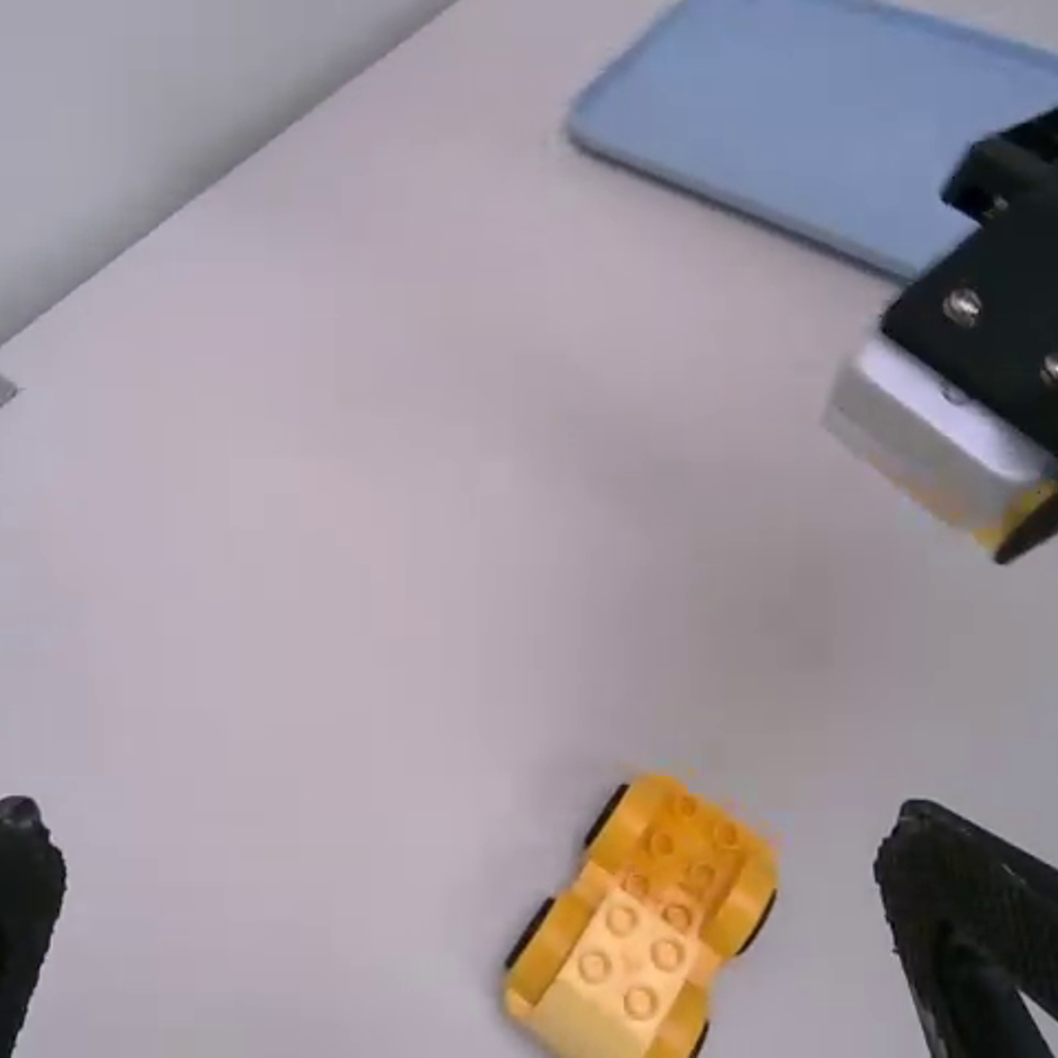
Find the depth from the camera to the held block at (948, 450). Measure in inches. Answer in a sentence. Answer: In camera coordinates, the held block at (948, 450) has a depth of 6.2 in.
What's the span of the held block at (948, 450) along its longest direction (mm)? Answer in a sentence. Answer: Measured along its longest side, the held block at (948, 450) is about 41 mm.
